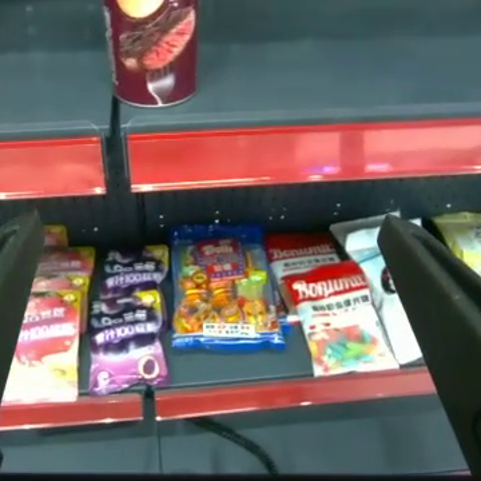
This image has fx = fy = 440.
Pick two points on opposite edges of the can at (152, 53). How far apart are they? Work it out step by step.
Real size: about 6.0 cm
Edges: (110, 53), (195, 53)
Size in the image = 195 - 110 = 85 px
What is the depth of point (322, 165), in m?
0.318
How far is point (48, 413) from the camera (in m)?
0.613
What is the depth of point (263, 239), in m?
0.790
